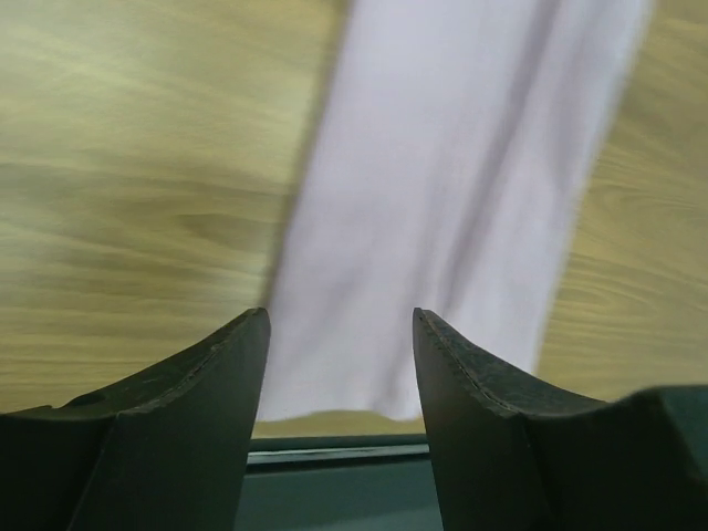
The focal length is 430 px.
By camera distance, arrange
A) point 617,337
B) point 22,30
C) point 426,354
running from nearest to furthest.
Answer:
point 426,354
point 22,30
point 617,337

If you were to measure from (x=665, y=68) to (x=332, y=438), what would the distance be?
33.0 centimetres

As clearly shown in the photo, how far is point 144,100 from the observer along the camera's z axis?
168 mm

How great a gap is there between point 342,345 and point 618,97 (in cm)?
24.1

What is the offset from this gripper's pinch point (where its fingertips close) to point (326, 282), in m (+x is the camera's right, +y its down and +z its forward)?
(-0.010, -0.011, 0.075)

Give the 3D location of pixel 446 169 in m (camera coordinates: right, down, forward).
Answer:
(0.049, -0.056, 0.237)

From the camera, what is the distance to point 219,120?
18.2 cm

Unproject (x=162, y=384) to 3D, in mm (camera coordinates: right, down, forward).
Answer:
(-38, 22, 83)

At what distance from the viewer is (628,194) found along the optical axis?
1.025 ft

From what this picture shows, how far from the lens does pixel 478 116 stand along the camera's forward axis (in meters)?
0.237

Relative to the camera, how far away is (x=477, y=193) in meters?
0.251

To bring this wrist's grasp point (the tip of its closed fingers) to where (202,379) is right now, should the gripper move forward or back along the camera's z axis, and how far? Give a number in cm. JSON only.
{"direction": "back", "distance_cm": 6.1}

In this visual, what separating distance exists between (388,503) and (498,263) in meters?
0.174

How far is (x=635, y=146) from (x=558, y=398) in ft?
0.988

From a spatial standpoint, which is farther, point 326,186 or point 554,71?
point 554,71

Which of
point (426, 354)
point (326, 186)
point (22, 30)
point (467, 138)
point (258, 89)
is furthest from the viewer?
point (467, 138)

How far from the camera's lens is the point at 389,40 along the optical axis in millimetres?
202

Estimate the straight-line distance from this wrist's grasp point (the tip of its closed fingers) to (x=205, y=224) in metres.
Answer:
0.083

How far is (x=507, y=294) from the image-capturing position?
0.285 meters

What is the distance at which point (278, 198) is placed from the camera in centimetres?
20.2

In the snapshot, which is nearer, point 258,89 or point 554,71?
point 258,89

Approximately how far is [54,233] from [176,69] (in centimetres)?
8.0

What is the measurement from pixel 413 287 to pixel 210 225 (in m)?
0.117

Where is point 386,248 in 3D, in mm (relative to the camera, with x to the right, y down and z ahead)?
(16, -13, 235)

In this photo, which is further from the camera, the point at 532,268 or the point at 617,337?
the point at 617,337

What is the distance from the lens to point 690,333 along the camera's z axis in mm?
410

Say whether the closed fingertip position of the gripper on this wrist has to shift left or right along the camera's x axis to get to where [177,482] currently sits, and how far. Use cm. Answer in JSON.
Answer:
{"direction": "left", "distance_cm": 2.6}
